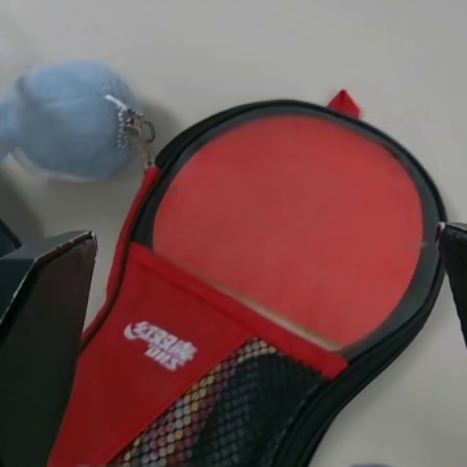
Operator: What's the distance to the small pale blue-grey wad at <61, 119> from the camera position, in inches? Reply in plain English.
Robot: In camera coordinates, the small pale blue-grey wad at <61, 119> has a depth of 11.4 inches.
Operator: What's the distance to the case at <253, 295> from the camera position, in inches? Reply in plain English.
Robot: In camera coordinates, the case at <253, 295> has a depth of 10.7 inches.
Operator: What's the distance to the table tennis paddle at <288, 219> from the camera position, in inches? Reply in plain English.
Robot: In camera coordinates, the table tennis paddle at <288, 219> has a depth of 11.7 inches.
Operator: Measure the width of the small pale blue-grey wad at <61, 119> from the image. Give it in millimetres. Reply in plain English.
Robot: Edge to edge, the small pale blue-grey wad at <61, 119> spans 78 millimetres.
